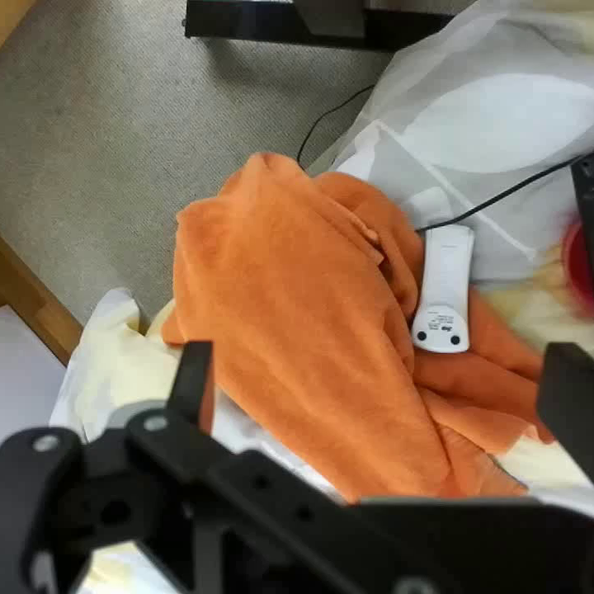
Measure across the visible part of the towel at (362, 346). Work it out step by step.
Real size ≈ 52.5 cm
Opposite edges: (198, 200), (523, 489)
Size in pixels = √((523 − 198)² + (489 − 200)²) = 435 px
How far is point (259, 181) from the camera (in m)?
0.704
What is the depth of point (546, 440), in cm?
59.7
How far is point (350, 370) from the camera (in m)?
0.616
